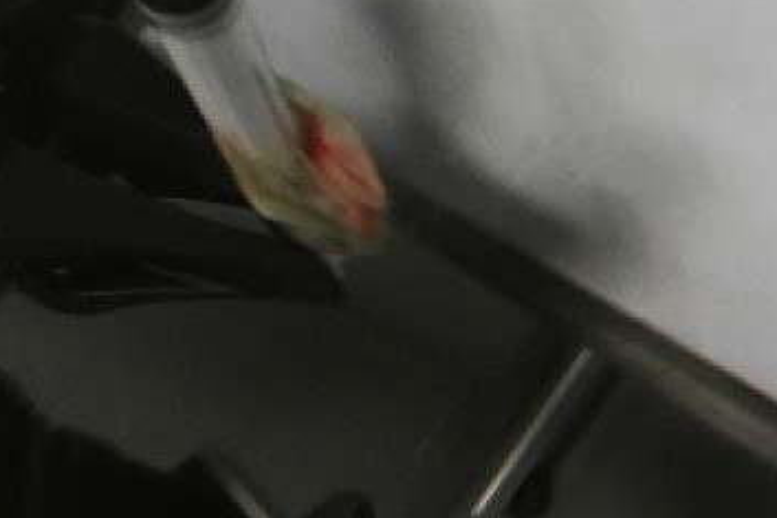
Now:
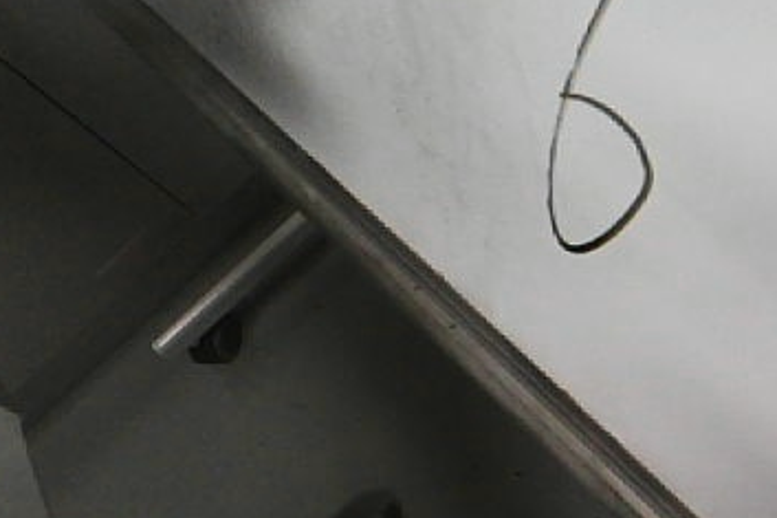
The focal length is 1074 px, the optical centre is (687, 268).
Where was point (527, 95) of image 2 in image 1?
[668, 97]
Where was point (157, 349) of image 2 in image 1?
[475, 516]
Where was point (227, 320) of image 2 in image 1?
[534, 478]
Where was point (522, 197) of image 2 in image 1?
[691, 210]
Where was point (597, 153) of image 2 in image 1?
[749, 131]
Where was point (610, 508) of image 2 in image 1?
out of view
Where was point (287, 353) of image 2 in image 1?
[592, 499]
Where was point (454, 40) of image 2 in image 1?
[592, 72]
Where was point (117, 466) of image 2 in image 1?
out of view
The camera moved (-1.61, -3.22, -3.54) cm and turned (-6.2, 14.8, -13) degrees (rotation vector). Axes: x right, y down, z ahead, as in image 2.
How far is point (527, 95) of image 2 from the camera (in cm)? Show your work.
Same point in image 1: (668, 97)
Lens distortion: small
Without the rotation = (668, 97) rotated by (6.2, -14.8, 13) degrees = (437, -65)
Disparity in y = -65 - 95 = -160 px
Pixels from centre = -65 - 268 = -333 px
Depth = (focal length · move down - pixels from centre · move ahead) / disparity = (1074 · (-3.22) - (-333) · (-3.54)) / (-160) = (-3458.28 - 1178.82) / (-160) = -4637.1 / (-160) = 29.0 cm
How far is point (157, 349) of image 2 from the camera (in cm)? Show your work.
Same point in image 1: (475, 516)
Lens distortion: small
Without the rotation = (475, 516) rotated by (6.2, -14.8, 13) degrees = (130, 323)
Disparity in x = 130 - 157 = -27 px
Pixels from centre = 130 - 687 = -557 px
Depth = (focal length · move right - pixels from centre · move ahead) / disparity = (1074 · (-1.61) - (-557) · (-3.54)) / (-27) = (-1729.14 - 1971.78) / (-27) = -3700.92 / (-27) = 137.1 cm
